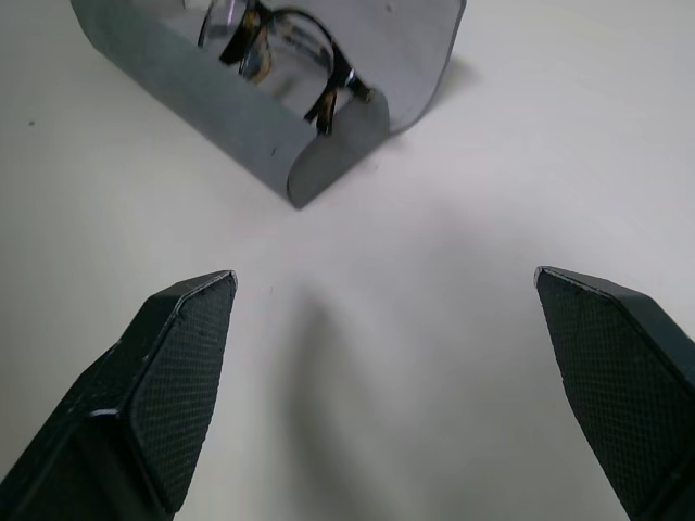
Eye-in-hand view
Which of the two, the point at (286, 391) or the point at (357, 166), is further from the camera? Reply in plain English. the point at (357, 166)
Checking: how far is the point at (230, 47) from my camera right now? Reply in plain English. I'd say 19.4cm.
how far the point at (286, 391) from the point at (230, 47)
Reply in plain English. Looks like 15.5cm.
